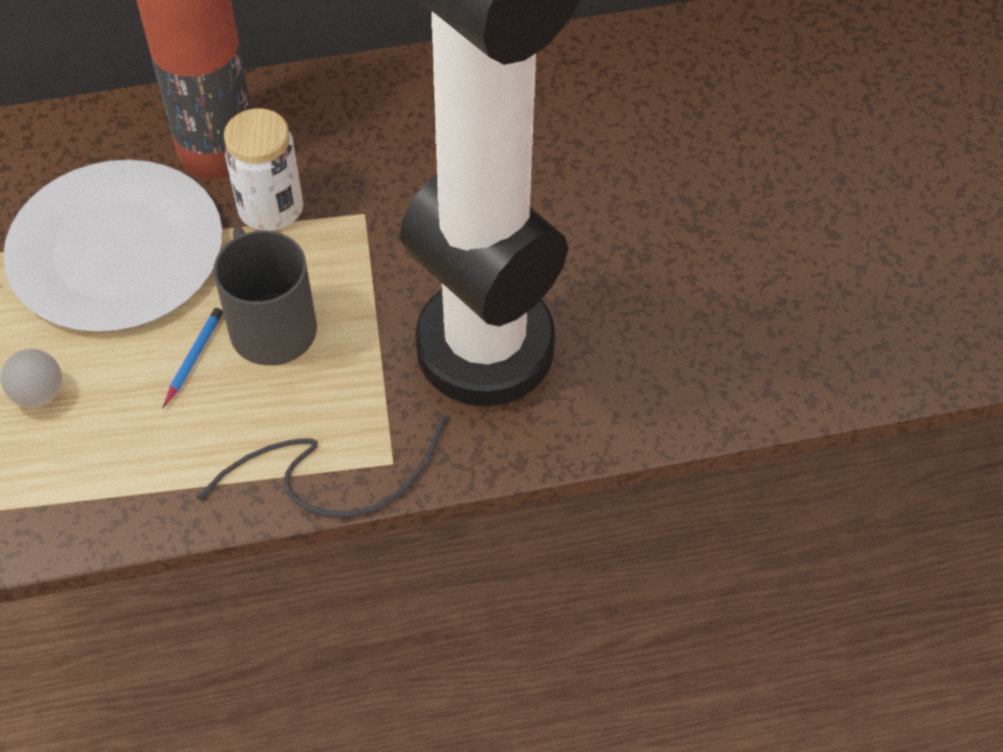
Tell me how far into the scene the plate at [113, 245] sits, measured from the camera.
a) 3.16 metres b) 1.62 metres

b)

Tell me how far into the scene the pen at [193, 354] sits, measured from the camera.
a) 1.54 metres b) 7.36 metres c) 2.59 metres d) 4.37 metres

a)

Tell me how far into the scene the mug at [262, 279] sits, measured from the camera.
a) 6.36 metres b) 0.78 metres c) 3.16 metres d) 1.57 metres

d)

